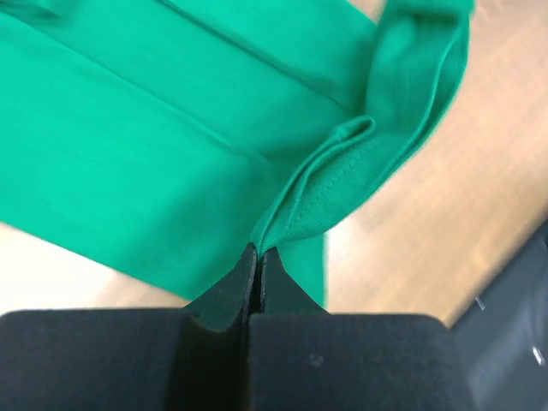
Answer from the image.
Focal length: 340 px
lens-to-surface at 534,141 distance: 12.9 inches
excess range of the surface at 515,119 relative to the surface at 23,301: 4.9 inches
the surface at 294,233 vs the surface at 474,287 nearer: the surface at 294,233
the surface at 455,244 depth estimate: 11.4 inches
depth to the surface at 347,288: 10.2 inches
